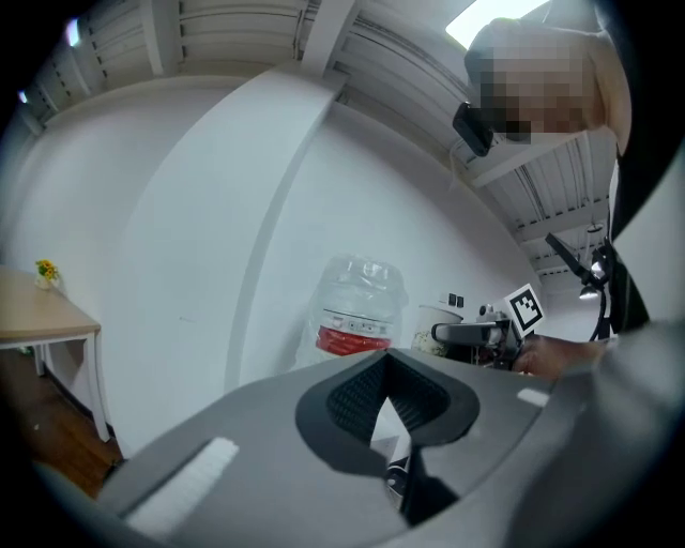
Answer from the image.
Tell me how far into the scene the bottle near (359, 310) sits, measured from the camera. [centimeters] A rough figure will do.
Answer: roughly 38 cm
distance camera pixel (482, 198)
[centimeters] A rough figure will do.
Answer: roughly 161 cm
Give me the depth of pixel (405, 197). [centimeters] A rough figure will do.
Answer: roughly 111 cm
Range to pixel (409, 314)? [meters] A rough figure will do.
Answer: roughly 0.98 m
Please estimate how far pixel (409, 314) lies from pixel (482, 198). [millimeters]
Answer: roughly 1927 mm
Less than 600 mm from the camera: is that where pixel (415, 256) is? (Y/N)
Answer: N
